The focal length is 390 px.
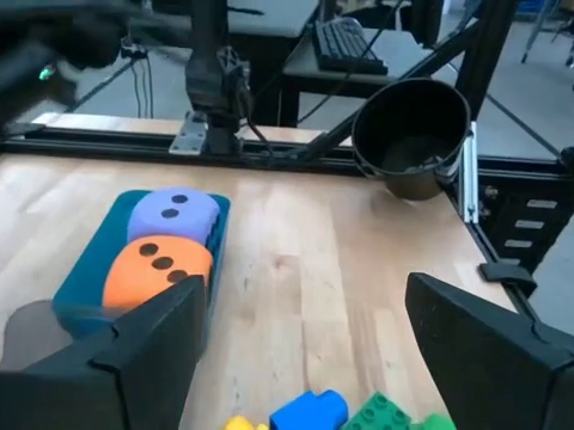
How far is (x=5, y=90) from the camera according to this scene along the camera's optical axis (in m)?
0.27

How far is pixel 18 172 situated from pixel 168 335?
2.056ft

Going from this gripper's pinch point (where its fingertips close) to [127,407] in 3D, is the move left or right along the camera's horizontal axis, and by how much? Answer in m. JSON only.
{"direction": "left", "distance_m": 0.030}

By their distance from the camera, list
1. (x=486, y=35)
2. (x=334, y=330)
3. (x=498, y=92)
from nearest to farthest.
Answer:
(x=334, y=330)
(x=486, y=35)
(x=498, y=92)

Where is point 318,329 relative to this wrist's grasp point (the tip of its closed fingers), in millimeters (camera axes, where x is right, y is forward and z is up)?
(26, 269, -91)

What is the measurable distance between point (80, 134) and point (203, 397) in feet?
1.73

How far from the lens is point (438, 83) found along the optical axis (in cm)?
51.2

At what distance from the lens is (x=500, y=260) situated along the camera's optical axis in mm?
482

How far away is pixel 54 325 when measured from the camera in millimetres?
284

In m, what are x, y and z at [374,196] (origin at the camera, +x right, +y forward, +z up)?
(0.131, 0.590, 0.028)

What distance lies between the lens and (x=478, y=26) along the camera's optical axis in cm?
51.4

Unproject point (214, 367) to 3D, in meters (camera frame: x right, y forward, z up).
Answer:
(-0.064, 0.334, -0.134)

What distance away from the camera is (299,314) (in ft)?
1.29

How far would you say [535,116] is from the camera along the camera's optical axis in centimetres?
315.2

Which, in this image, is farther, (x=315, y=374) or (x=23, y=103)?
(x=315, y=374)

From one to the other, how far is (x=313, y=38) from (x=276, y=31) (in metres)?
0.21

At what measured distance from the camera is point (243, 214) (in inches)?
20.66

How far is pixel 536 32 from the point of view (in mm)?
4805

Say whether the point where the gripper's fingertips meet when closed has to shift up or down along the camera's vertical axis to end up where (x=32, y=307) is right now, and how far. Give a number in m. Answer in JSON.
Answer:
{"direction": "down", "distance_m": 0.047}

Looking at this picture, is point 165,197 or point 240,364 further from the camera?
point 165,197

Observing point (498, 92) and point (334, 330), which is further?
point (498, 92)

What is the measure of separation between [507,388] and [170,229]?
323 mm

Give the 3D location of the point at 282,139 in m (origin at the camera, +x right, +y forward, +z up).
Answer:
(-0.009, 0.704, 0.137)

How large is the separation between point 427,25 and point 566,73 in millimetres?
2701

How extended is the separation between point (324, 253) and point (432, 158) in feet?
0.75

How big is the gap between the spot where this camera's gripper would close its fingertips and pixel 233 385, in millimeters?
251

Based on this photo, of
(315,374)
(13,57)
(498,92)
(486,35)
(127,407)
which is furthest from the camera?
(498,92)
